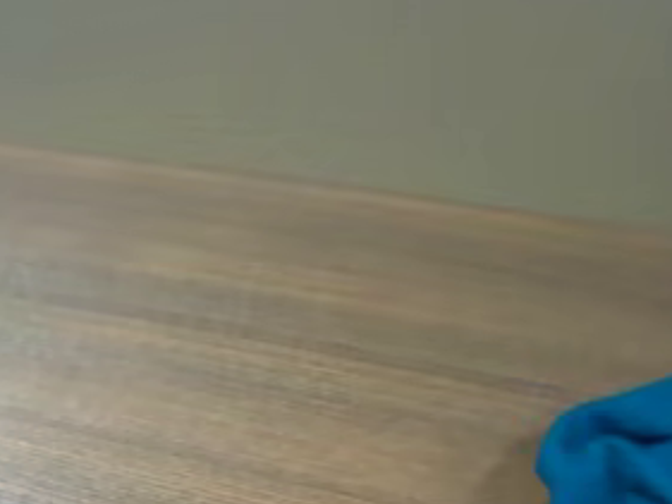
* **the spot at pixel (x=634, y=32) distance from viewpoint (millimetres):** 532
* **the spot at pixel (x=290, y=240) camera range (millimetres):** 566
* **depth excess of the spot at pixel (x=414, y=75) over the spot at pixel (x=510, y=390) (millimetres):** 171
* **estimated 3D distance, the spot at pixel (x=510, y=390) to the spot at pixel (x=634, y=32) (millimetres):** 279
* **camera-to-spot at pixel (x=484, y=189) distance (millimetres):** 621
